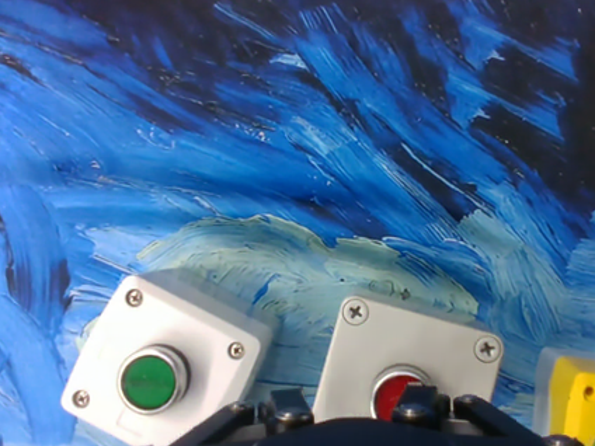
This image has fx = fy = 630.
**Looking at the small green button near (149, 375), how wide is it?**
0.023 m

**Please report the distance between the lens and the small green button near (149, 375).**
0.270 m

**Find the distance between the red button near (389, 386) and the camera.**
0.259 m

